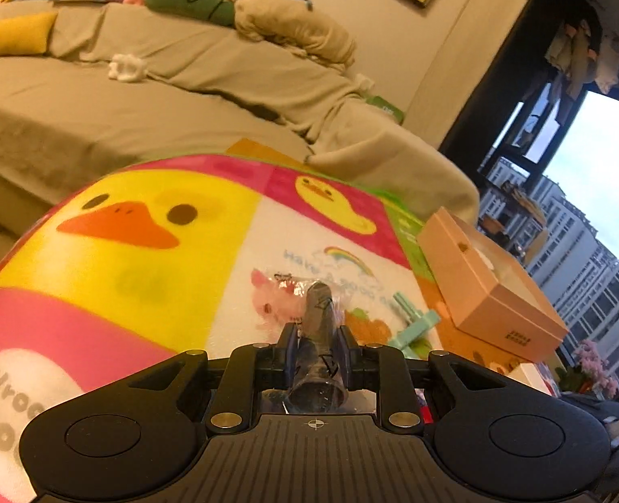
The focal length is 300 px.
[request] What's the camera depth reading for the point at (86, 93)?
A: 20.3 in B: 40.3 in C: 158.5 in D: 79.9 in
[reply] A
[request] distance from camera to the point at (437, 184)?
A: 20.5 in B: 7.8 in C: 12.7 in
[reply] A
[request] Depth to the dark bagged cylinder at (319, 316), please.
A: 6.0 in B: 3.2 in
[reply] A
